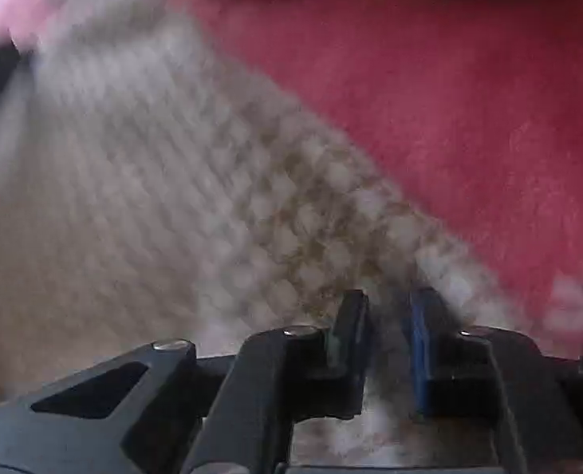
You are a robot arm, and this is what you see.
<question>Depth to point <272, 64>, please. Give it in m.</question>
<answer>0.244 m</answer>
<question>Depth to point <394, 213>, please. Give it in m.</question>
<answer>0.159 m</answer>
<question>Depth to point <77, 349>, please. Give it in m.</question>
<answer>0.210 m</answer>
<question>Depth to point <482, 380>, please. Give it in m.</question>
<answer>0.088 m</answer>
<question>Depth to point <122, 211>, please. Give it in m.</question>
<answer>0.224 m</answer>
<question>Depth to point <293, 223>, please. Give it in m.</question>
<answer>0.174 m</answer>
